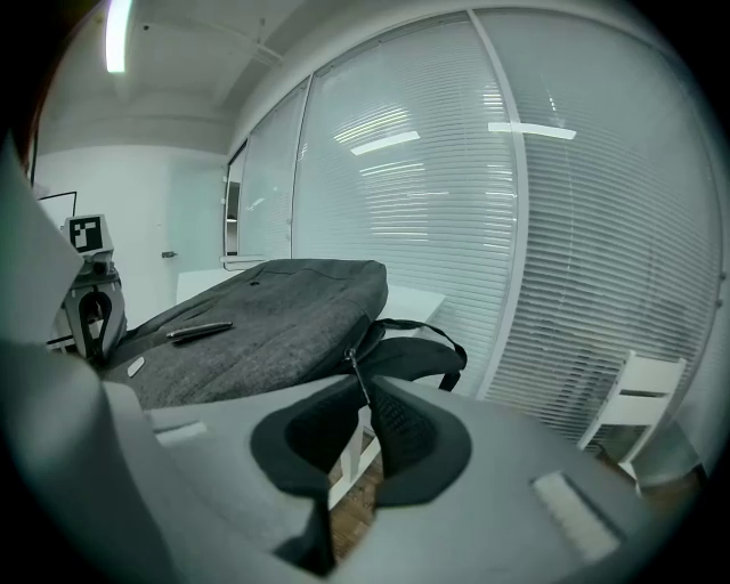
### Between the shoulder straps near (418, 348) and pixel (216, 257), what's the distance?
About 3014 millimetres.

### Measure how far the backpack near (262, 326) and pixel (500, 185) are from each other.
About 677 millimetres.

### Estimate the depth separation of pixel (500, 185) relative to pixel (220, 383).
About 329 millimetres.

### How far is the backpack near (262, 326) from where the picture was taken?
About 162 millimetres.

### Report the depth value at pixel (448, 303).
About 558 millimetres.

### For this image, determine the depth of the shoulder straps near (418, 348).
About 213 millimetres.

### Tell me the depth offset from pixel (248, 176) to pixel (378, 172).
About -733 millimetres.

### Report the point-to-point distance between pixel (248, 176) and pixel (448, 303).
About 2092 millimetres.

